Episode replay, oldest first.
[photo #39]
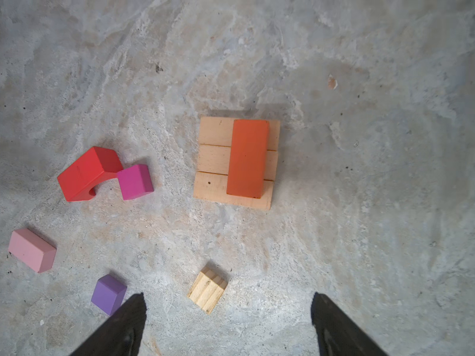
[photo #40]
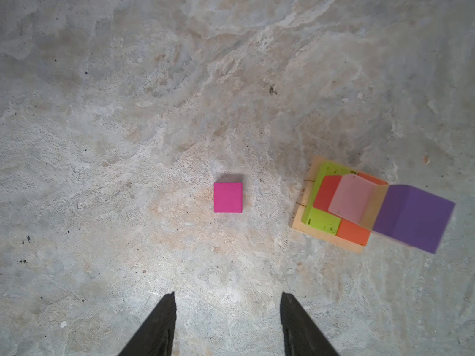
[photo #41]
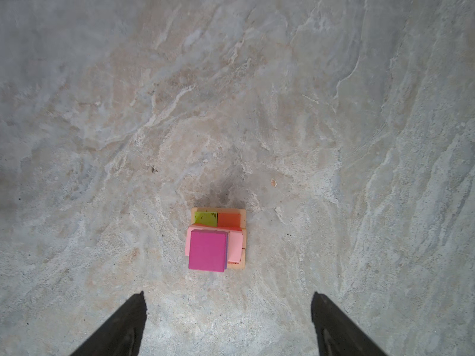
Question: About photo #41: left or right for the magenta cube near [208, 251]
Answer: Left, as far as I can tell.

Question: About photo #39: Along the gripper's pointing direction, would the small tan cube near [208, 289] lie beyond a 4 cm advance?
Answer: Yep

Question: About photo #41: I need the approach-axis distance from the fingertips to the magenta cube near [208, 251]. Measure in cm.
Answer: Estimated 6.7 cm.

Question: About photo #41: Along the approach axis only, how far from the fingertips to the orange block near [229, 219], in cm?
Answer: It's 15.3 cm.

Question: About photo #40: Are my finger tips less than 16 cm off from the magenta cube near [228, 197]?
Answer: Yep

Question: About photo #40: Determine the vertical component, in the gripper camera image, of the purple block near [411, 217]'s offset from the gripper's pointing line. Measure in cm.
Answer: 2.4 cm up in the tool frame.

